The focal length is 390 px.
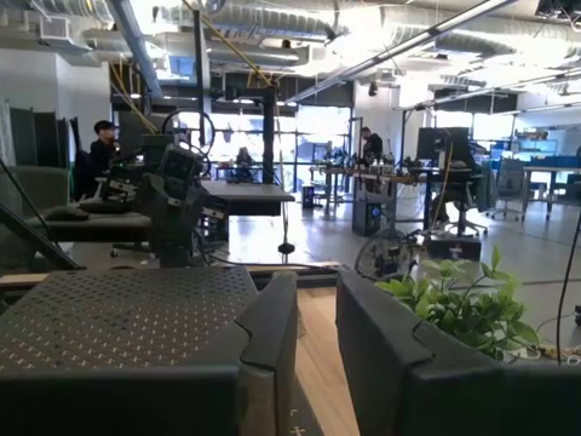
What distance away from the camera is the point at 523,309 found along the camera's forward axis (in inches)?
15.06

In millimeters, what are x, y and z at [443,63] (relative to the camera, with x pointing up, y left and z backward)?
(2252, -2229, -5782)

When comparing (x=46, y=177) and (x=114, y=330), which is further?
(x=46, y=177)

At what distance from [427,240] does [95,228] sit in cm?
387.0

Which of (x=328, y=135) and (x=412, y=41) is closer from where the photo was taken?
(x=412, y=41)

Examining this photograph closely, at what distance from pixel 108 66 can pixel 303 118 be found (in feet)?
9.65

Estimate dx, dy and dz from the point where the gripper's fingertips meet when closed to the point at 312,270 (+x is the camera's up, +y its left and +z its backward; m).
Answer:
(-0.099, -0.042, -0.780)

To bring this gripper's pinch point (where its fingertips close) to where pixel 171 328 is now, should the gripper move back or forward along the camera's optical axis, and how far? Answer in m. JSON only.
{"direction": "forward", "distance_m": 0.192}

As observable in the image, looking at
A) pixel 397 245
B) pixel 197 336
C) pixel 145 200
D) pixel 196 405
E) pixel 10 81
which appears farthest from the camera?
pixel 10 81

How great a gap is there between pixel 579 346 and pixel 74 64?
6.57m

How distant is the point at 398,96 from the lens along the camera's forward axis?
5.93m

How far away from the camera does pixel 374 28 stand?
449.9 cm

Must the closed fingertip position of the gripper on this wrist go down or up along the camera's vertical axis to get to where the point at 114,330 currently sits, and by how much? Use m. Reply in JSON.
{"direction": "down", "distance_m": 0.066}

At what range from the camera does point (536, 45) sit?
4.92 m

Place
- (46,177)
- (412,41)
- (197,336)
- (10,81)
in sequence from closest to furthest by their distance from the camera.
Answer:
(197,336), (46,177), (412,41), (10,81)

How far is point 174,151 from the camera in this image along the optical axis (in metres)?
0.60

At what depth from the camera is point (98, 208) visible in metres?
1.28

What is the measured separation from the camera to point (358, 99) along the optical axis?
5.96m

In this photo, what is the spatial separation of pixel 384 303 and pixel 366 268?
295.4cm

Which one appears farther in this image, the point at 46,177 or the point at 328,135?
the point at 328,135

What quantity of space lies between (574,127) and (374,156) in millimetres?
2738

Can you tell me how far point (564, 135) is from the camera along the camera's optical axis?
18.162 ft

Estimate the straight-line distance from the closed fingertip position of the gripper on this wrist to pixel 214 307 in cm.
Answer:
25.6

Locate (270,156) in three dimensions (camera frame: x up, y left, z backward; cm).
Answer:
(25.8, 8.6, -166.1)

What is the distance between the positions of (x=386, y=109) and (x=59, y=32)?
452.1cm

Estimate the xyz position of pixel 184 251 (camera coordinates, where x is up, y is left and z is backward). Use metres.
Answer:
(-0.063, 0.200, -0.733)

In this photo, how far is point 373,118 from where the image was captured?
5.99 metres
